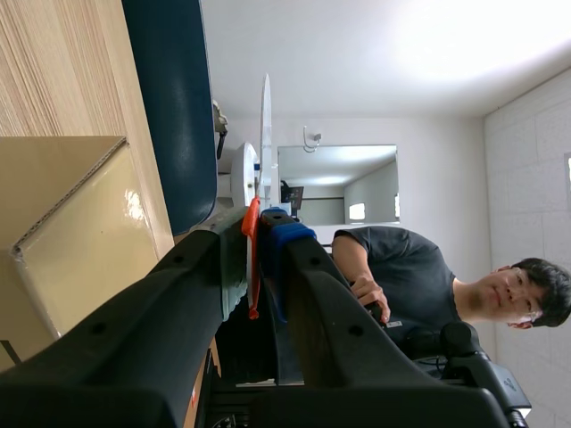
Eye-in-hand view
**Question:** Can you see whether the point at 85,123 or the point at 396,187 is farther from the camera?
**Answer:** the point at 396,187

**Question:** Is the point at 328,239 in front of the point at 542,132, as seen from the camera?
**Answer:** no

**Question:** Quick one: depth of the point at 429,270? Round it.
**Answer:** 1.1 m

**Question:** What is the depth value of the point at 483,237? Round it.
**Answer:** 2.7 m

